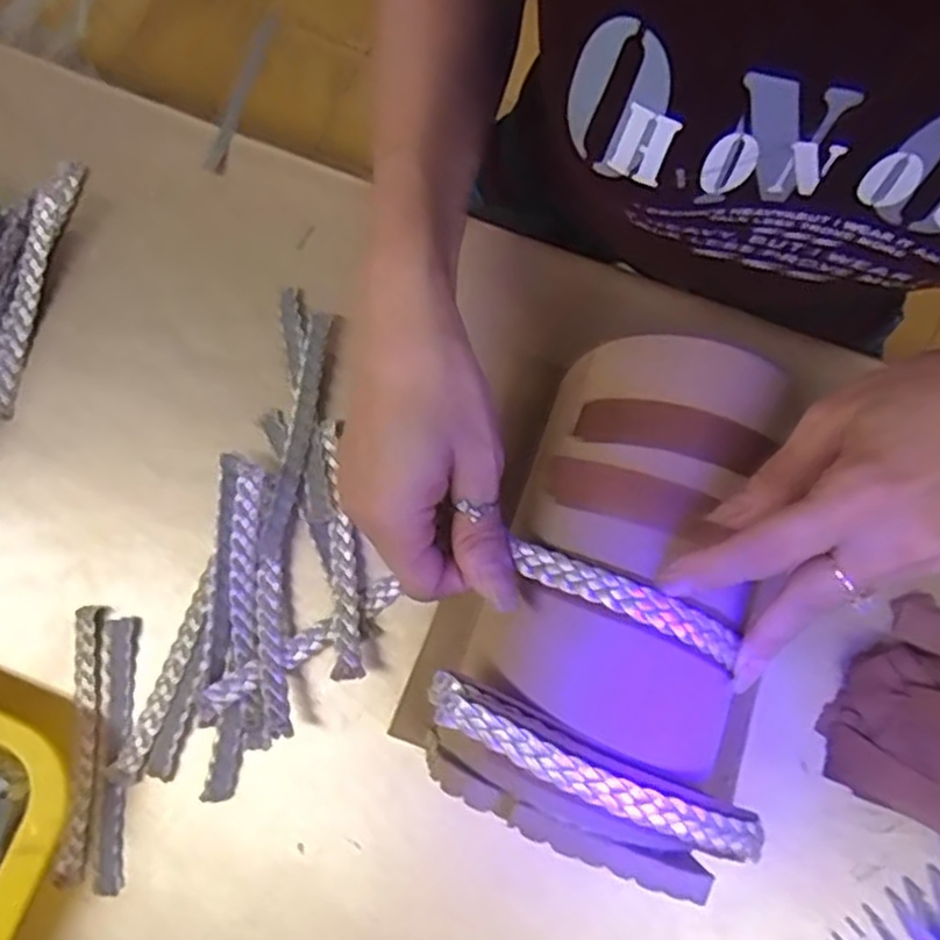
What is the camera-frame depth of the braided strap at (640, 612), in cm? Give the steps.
Opposite edges: (509, 545), (738, 651)
Actual size across the line of sight ≈ 9.6 cm
Size in the image = √((738 − 509)² + (651 − 545)²) = 252 px
Focal length ≈ 800 px
Depth = focal length × actual size / size in the image = 800 × 9.6 / 252 = 30.5 cm
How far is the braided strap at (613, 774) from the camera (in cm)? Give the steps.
Opposite edges: (429, 696), (760, 852)
Actual size across the line of sight ≈ 13.3 cm
Size in the image = √((760 − 429)² + (852 − 696)²) = 366 px
Depth = focal length × actual size / size in the image = 800 × 13.3 / 366 = 29.1 cm
